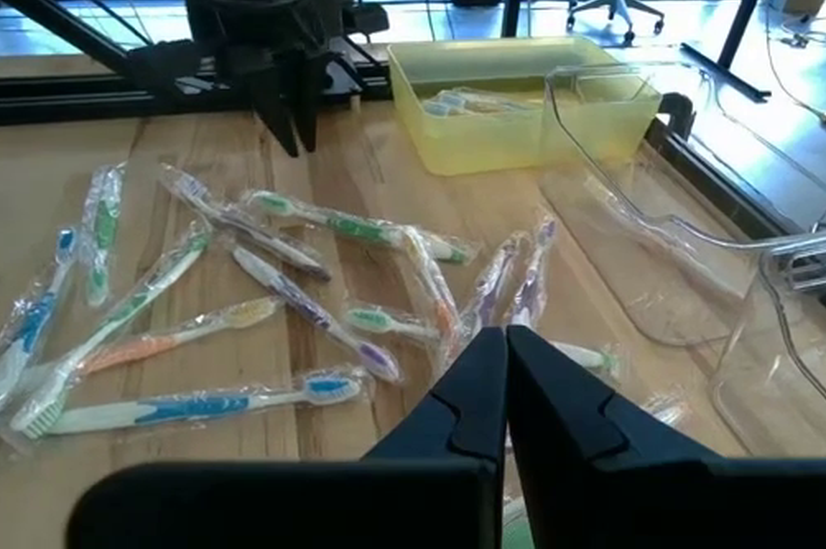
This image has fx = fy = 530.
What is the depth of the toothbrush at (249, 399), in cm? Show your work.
Real span ≈ 16.5 cm
Edge pixels: (57, 422), (359, 386)
Span in the image = sqrt((359 - 57)^2 + (422 - 386)^2) = 304 px
Depth = focal length * real span / span in the image = 530 * 16.5 / 304 = 28.8 cm
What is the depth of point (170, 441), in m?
0.29
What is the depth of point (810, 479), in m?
0.03
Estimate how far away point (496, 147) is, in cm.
50.8
